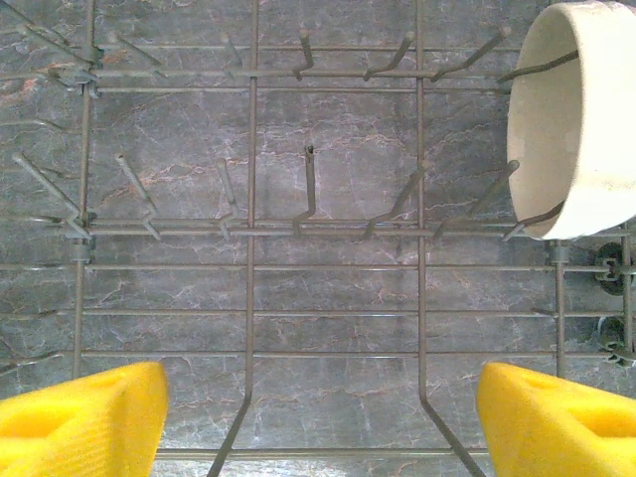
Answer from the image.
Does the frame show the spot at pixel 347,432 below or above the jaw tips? Below.
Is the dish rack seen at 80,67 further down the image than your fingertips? No.
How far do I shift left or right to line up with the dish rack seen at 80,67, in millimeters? Left: 153 mm.
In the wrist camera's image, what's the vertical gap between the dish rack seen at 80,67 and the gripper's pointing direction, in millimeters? Up: 62 mm.
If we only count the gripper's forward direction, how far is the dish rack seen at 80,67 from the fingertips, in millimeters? 198 mm.
